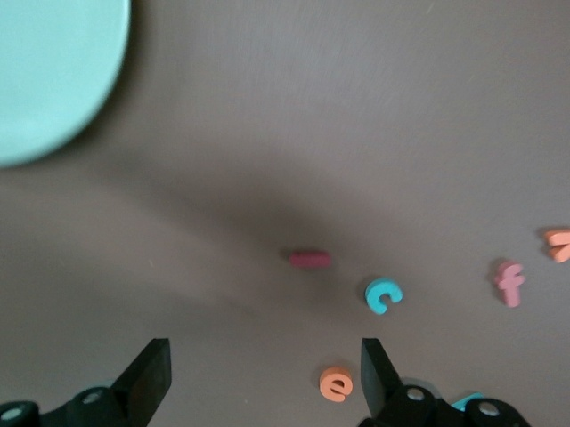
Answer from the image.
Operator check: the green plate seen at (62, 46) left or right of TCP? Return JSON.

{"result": "left"}

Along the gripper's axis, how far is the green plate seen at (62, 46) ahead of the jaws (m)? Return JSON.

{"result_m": 0.054}

